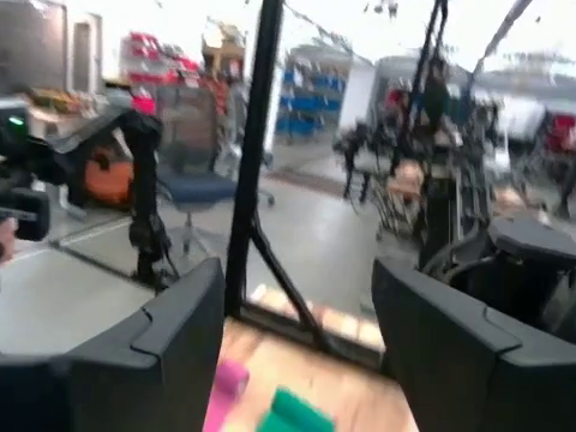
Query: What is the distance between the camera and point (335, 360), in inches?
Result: Roughly 32.3 inches.
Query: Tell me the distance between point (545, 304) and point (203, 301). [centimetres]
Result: Roughly 30.8 centimetres.
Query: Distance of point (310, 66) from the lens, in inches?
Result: Roughly 192.8 inches.
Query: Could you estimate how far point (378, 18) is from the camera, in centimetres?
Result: Roughly 443.2 centimetres.
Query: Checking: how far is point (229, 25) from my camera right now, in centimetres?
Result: Roughly 441.0 centimetres.
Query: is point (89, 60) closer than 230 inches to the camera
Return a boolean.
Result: True
